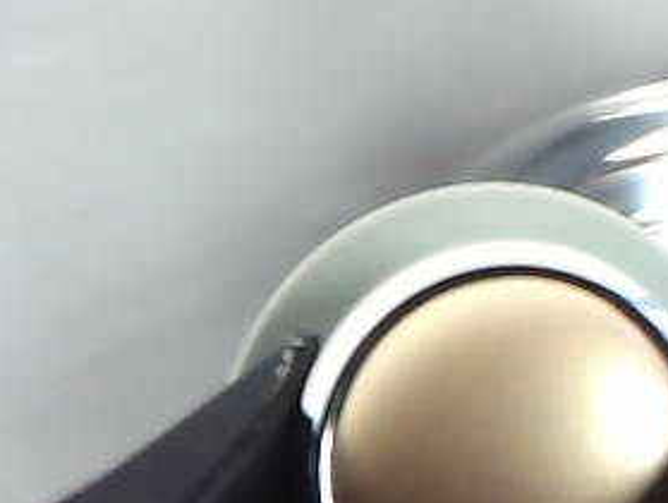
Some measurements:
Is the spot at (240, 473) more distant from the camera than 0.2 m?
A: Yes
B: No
B
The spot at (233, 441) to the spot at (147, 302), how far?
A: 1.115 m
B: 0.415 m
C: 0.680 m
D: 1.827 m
B
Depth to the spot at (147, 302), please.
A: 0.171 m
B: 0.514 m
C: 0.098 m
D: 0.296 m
B
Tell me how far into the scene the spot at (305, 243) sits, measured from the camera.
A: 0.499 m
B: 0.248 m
A
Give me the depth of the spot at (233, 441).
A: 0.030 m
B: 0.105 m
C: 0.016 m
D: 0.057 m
B
